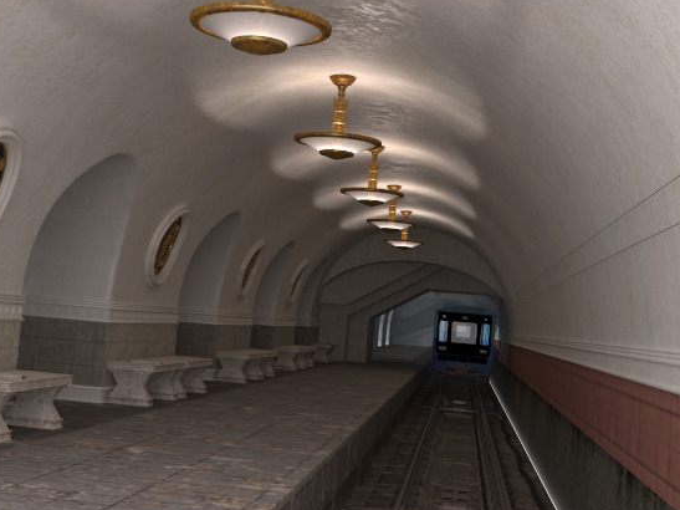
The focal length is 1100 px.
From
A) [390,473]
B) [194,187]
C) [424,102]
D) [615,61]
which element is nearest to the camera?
[615,61]

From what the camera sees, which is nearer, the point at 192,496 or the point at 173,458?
the point at 192,496

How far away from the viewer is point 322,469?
32.2 feet

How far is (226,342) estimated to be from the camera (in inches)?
800

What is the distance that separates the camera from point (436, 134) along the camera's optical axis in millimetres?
14979

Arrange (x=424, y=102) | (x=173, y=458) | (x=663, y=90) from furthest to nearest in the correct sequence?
1. (x=424, y=102)
2. (x=173, y=458)
3. (x=663, y=90)

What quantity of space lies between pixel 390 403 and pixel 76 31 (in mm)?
11733

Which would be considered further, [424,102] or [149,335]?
[149,335]

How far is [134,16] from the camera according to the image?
914 centimetres

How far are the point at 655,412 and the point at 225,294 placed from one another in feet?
42.6

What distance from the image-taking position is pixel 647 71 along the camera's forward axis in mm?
5937

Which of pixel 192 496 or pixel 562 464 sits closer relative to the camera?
pixel 192 496

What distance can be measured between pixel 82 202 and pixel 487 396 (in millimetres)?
28314

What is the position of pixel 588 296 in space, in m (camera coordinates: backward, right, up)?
(-11.45, 2.55, -0.43)

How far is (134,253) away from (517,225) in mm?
6220

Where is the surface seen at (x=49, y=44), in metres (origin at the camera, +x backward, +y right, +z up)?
(-8.68, -2.32, 1.68)

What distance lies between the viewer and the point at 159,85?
10994mm

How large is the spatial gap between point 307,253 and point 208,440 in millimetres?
16146

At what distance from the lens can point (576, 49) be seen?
7.04 meters

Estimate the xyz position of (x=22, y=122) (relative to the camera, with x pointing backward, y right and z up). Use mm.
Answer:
(-9343, -2720, 1135)

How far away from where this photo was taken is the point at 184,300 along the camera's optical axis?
63.8 feet

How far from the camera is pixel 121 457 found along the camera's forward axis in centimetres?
887

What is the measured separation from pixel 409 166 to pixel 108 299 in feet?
23.8
